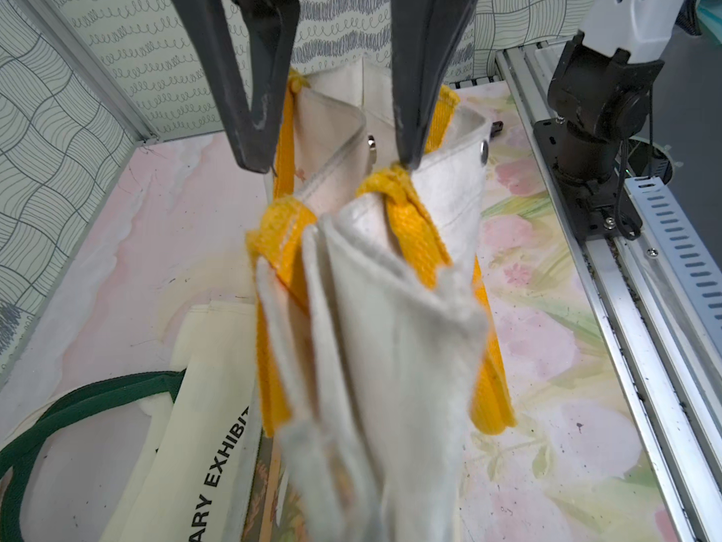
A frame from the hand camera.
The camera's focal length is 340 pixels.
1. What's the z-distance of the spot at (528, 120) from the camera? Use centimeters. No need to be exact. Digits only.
49
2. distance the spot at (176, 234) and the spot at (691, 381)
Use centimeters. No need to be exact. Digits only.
64
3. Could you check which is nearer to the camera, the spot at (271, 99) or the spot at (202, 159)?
spot at (271, 99)
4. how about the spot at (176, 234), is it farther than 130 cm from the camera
No.
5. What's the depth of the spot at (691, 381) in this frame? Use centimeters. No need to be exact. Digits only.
27
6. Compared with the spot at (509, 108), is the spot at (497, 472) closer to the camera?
Yes.
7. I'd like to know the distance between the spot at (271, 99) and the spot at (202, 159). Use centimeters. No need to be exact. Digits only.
56
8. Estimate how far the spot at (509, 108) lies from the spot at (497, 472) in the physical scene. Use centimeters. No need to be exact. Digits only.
48
